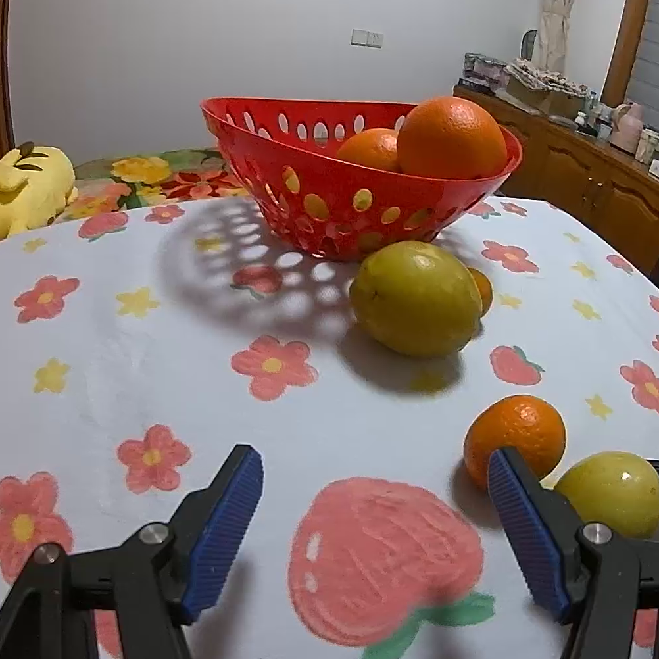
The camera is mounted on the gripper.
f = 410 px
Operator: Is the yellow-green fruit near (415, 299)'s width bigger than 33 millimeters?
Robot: Yes
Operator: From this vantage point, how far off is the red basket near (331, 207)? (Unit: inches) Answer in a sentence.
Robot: The range from the camera to the red basket near (331, 207) is 8.7 inches.
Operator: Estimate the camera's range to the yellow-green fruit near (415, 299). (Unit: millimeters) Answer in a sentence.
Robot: The yellow-green fruit near (415, 299) is at a depth of 191 millimeters.
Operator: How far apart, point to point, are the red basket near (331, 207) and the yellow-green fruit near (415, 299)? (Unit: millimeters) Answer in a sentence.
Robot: The red basket near (331, 207) and the yellow-green fruit near (415, 299) sit about 79 millimeters from each other.
